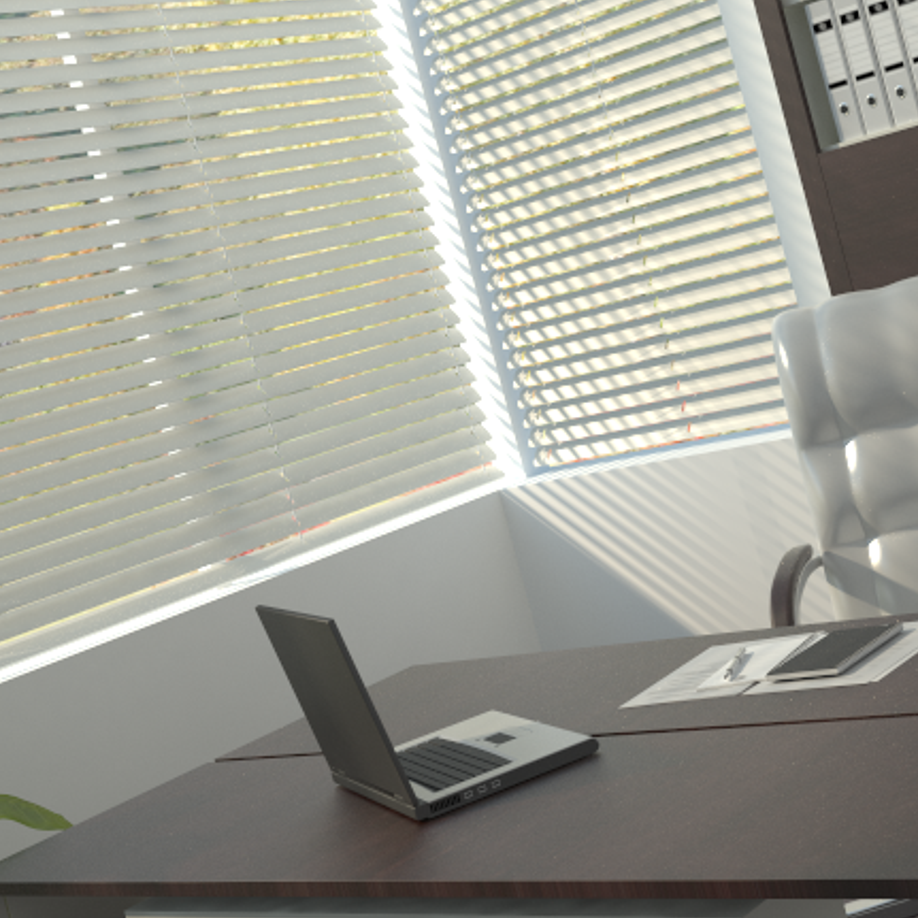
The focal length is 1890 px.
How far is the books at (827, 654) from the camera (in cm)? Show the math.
Edge pixels: (768, 680), (902, 623)
True span ≈ 21.2 cm
Span in pixels = √((902 − 768)² + (680 − 623)²) = 146 px
Depth = focal length × true span / span in pixels = 1890 × 21.2 / 146 = 274.4 cm
